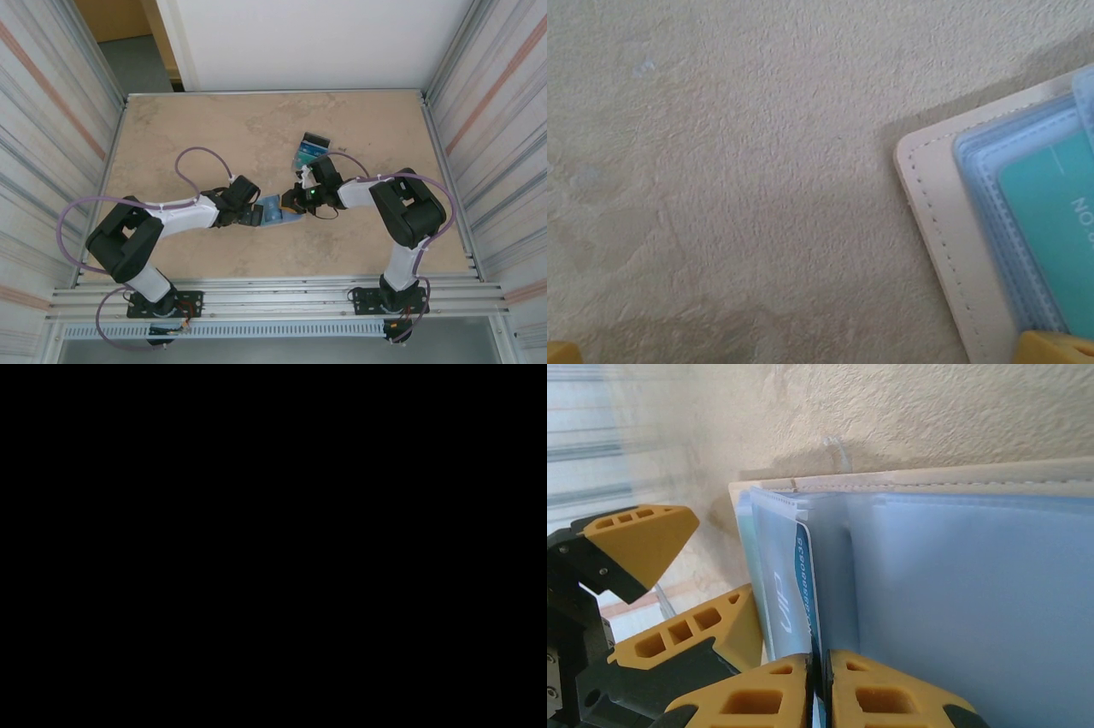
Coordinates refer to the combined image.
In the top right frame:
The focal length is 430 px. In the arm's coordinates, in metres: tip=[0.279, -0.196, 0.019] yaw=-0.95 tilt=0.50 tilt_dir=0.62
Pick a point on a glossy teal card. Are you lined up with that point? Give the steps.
Glossy teal card: at (1066, 266)
Spot straight below the gripper: (793, 349)
Error right in the image ≈ 0.055 m
Error up in the image ≈ 0.020 m
Image right, in the arm's axes = (cos(yaw), sin(yaw)) = (cos(-0.95), sin(-0.95)) = (0.582, -0.813)
Image up, in the arm's axes = (-sin(yaw), cos(yaw)) = (0.813, 0.582)
Move = error right × image right + error up × image up = 0.055 × (0.582, -0.813) + 0.020 × (0.813, 0.582) = (0.048, -0.033) m
New position = tip + move = (0.279, -0.196) + (0.048, -0.033) = (0.327, -0.229) m
Length of the move = √(0.048² + (-0.033)²) = 0.058 m
Lined up (within 0.02 m)? 0.058 ≥ 0.02, so no
